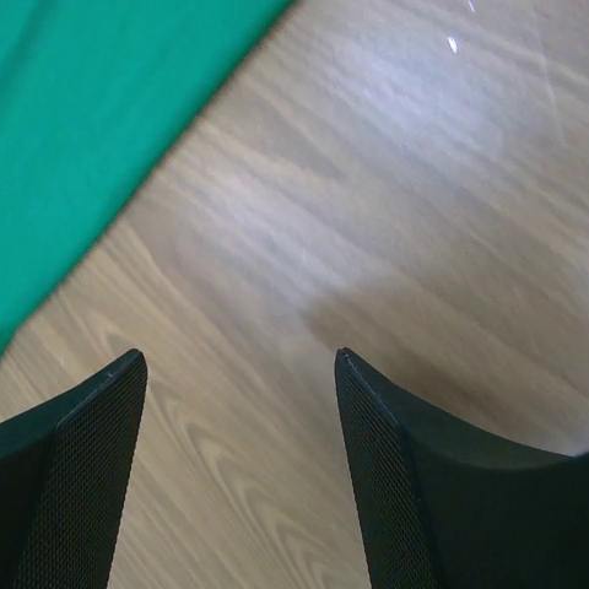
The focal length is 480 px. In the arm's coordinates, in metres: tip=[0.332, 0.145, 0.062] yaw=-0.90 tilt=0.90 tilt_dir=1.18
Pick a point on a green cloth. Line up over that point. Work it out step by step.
Green cloth: pixel (61, 98)
Where the gripper would land: (307, 333)
Offset right in the image ≈ -0.134 m
Offset up in the image ≈ 0.111 m
Image right, in the arm's axes = (cos(yaw), sin(yaw)) = (cos(-0.90), sin(-0.90)) = (0.622, -0.783)
Image up, in the arm's axes = (-sin(yaw), cos(yaw)) = (0.783, 0.622)
Move = offset right * image right + offset up * image up = -0.134 * (0.622, -0.783) + 0.111 * (0.783, 0.622) = (0.004, 0.174) m
Goal = tip + move = (0.332, 0.145) + (0.004, 0.174) = (0.336, 0.319) m
Distance to move = sqrt(0.004^2 + 0.174^2) = 0.174 m
Lined up already (within 0.02 m)? 0.174 >= 0.02, so no
